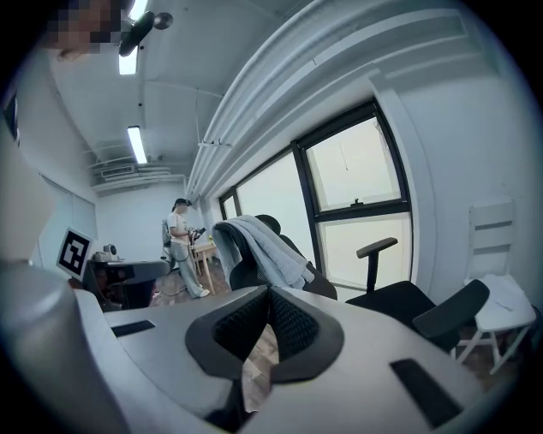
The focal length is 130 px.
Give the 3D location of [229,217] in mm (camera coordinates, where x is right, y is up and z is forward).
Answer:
(-1042, -20, 3168)

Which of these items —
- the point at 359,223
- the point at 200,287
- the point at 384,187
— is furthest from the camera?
the point at 200,287

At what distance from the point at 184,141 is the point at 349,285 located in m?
4.267

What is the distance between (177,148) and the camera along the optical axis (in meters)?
2.775

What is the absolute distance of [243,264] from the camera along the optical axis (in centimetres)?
35.1

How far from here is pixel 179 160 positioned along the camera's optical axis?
3.311 meters

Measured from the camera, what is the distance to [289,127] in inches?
43.48

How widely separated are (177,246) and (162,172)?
9.129 ft

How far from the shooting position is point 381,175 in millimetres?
862

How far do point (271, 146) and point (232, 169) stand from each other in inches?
35.31

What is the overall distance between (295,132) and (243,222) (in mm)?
1222

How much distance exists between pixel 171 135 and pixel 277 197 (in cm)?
286.8

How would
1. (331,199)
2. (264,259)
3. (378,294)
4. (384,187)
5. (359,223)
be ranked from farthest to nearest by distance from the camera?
(331,199) → (359,223) → (384,187) → (378,294) → (264,259)

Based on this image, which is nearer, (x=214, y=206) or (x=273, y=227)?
(x=273, y=227)

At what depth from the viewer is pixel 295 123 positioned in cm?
104.8

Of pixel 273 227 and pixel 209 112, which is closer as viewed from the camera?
pixel 273 227

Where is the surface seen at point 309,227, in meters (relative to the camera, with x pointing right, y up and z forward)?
(0.421, -0.113, 1.397)

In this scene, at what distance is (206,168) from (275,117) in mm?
1394

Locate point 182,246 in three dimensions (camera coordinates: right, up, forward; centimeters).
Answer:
(-129.5, -42.2, 165.7)

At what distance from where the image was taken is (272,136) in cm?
125.6

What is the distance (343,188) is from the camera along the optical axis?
44.62 inches

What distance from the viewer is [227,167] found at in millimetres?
2165

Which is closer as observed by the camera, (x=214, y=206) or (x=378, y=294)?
(x=378, y=294)
